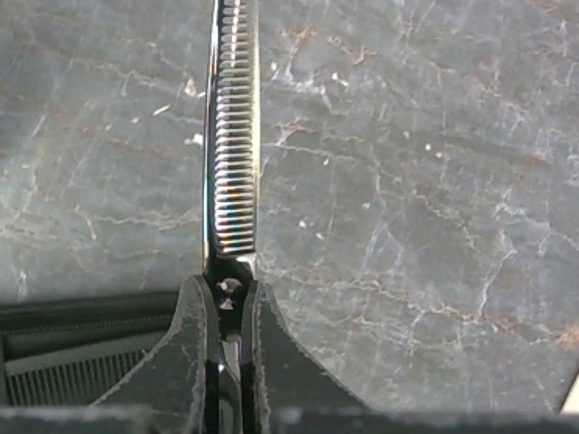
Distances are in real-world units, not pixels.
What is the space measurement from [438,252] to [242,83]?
210 mm

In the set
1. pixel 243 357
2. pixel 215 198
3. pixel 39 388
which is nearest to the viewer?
pixel 243 357

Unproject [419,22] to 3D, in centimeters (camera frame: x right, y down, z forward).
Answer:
(6.6, -10.0, 31.6)

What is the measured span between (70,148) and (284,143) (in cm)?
10.1

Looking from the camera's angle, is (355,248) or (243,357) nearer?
(243,357)

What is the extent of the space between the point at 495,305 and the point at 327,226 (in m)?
0.10

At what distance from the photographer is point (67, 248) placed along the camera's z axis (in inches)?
10.72

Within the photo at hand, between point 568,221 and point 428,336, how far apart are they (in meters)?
0.10

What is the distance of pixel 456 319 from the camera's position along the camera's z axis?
0.33 metres

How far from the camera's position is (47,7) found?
0.27m

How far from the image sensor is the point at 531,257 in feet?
1.10

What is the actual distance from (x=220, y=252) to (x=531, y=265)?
24.7 cm

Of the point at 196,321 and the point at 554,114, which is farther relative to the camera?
the point at 554,114

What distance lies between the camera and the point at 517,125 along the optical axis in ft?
1.09

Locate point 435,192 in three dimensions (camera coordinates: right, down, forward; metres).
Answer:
(0.075, -0.013, 0.320)

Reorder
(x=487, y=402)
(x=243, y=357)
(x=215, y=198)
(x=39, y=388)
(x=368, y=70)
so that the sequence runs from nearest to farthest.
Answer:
1. (x=243, y=357)
2. (x=215, y=198)
3. (x=39, y=388)
4. (x=368, y=70)
5. (x=487, y=402)

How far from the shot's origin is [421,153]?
1.043 ft

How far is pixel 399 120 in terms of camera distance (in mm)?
314

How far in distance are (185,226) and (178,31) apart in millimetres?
92

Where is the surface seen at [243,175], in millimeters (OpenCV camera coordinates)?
(-11, -10, 138)

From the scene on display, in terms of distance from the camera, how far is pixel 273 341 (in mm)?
104

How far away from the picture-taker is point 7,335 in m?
0.26

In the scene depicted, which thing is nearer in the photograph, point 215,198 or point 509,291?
point 215,198
